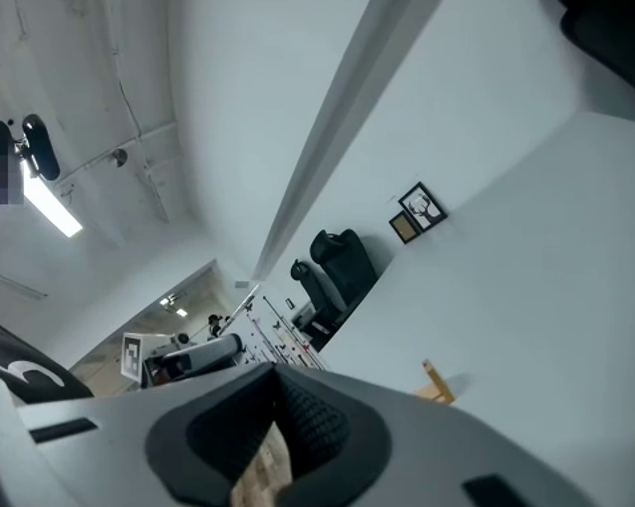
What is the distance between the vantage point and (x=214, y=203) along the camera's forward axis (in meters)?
1.990

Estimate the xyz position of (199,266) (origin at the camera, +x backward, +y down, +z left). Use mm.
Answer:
(-2517, 163, 1644)

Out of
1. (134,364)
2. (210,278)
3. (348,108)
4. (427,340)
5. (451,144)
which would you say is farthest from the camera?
(210,278)

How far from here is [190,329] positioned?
3743mm

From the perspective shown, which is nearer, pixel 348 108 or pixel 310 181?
pixel 348 108

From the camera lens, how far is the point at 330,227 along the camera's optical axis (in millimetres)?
1353

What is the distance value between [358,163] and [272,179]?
0.533 m

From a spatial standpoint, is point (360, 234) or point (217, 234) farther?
point (217, 234)

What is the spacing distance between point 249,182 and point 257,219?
12.94 inches

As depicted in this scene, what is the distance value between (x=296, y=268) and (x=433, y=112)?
1402mm

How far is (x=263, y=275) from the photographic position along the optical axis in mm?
2546

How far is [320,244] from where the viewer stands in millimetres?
1266

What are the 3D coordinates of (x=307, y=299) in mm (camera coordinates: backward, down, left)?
(-2170, 504, 104)

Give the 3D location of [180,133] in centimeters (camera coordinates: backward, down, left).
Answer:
(-157.5, -124.6, 132.3)

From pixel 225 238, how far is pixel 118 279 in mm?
1655

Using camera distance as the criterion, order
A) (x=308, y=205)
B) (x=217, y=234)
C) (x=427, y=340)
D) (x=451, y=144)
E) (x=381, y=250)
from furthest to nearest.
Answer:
(x=217, y=234) → (x=308, y=205) → (x=381, y=250) → (x=451, y=144) → (x=427, y=340)

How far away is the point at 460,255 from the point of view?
0.487 metres

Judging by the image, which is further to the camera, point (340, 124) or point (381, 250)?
point (381, 250)

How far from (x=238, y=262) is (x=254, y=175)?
5.051ft

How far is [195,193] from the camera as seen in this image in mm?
2175

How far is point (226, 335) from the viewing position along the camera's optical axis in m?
0.201

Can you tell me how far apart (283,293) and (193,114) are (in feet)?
7.153

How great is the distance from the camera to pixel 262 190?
4.367 feet
